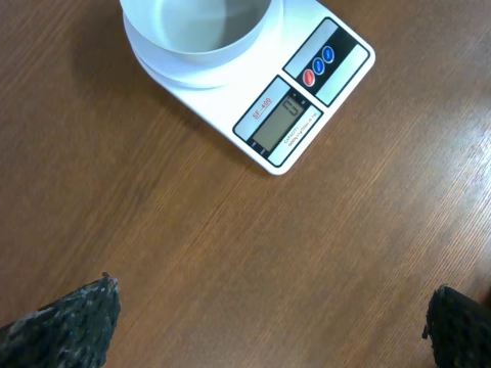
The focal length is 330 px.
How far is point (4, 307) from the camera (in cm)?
30.4
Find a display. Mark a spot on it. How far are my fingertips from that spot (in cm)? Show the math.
Where the fingertips would meet: pixel (275, 302), depth: about 9.5 cm
Display: pixel (288, 111), depth: about 30.4 cm
Forward = object depth - fingertip depth = 30.4 - 9.5 = 20.9 cm
Right of the fingertips: about 1.0 cm
Down from the fingertips: about -10.0 cm
Straight-line distance = sqrt(forward^2 + right^2 + down^2) = sqrt(20.9^2 + 1.0^2 + (-10.0)^2) = 23.2 cm
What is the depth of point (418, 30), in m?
0.331
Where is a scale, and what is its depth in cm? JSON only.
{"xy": [268, 96], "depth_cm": 30.2}
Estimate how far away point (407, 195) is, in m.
0.314
